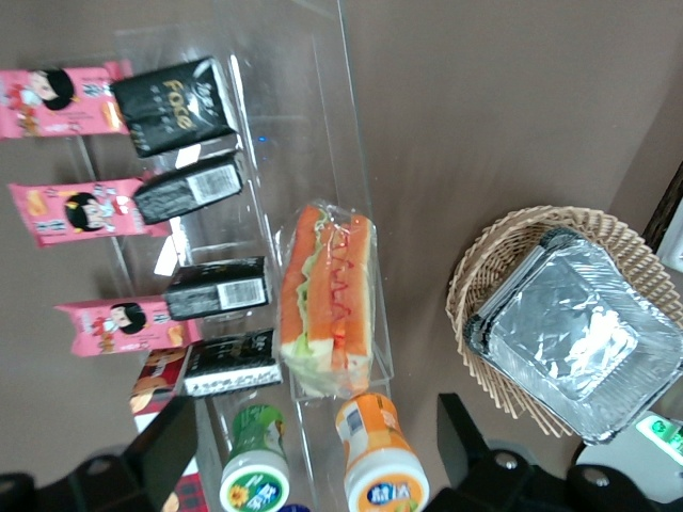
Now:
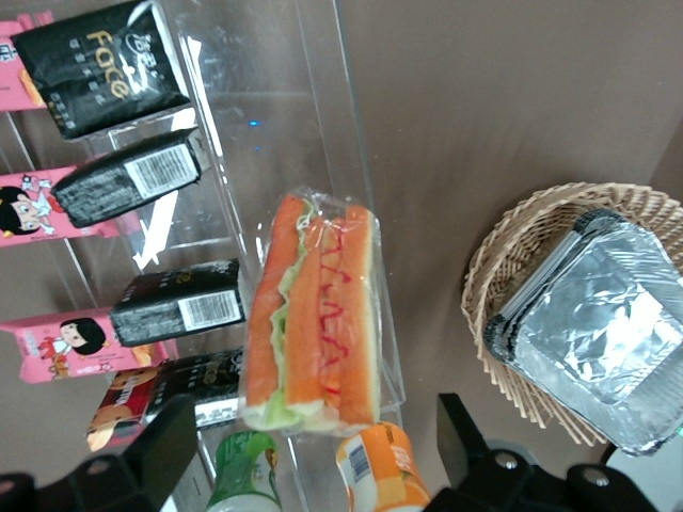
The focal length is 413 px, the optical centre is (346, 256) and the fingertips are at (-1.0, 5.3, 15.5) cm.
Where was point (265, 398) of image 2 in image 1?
[293, 339]
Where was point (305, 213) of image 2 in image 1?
[321, 219]
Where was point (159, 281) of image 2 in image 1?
[201, 270]
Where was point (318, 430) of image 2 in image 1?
[326, 376]
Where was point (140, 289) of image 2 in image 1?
[186, 276]
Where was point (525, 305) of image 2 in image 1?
[498, 306]
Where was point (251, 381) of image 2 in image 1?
[283, 329]
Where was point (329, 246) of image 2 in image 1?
[338, 243]
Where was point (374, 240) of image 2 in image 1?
[371, 241]
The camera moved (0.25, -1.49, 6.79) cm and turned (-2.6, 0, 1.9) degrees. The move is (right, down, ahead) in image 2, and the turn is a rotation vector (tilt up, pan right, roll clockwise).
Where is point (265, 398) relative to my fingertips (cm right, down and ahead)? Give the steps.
In image 1: (293, 339)
Lens distortion: small
With the camera's turn undone = (293, 339) rotated by (2.6, 0, -1.9) degrees = (296, 321)
Shift in y = 321 − 398 = -77 px
Pixels from centre = 321 − 256 = 65 px
Depth = (focal length × move down − pixels from centre × move ahead) ÷ shift = (413 × (-1.49) − 65 × 6.79) ÷ (-77) = (-615.37 − 441.35) ÷ (-77) = -1056.72 ÷ (-77) = 13.7 cm
Right of the camera = (x − centre x) × depth ÷ focal length = (265 − 346) × 13.7 ÷ 413 = -2.7 cm
Down from the camera = (y − centre y) × depth ÷ focal length = (398 − 256) × 13.7 ÷ 413 = 4.7 cm
From the fingertips = (right, down, depth) − fingertips = (-2.7, 4.7, 13.7) − (-1.0, 5.3, 15.5) = (-1.7, -0.6, -1.8) cm
Would closing now pinch that exact spot? yes
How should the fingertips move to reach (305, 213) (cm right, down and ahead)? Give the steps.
In image 1: (321, 219)
Lens distortion: small
With the camera's turn undone = (321, 219) rotated by (2.6, 0, -1.9) degrees = (319, 201)
Shift in x = 319 − 305 = 14 px
Pixels from centre = 319 − 346 = -27 px
Depth = (focal length × move right − pixels from centre × move ahead) ÷ shift = (413 × 0.25 − (-27) × 6.79) ÷ 14 = (103.25 − (-183.33)) ÷ 14 = 286.58 ÷ 14 = 20.5 cm
Right of the camera = (x − centre x) × depth ÷ focal length = (305 − 346) × 20.5 ÷ 413 = -2.0 cm
Down from the camera = (y − centre y) × depth ÷ focal length = (213 − 256) × 20.5 ÷ 413 = -2.1 cm
From the fingertips = (right, down, depth) − fingertips = (-2.0, -2.1, 20.5) − (-1.0, 5.3, 15.5) = (-1.0, -7.4, 5.0) cm
Would closing now pinch that exact spot? no
